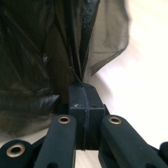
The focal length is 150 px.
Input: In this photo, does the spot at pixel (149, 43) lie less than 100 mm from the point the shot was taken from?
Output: nope
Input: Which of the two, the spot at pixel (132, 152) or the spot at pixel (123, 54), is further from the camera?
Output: The spot at pixel (123, 54) is deeper.
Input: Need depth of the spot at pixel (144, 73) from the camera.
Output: Somewhere near 237 mm.
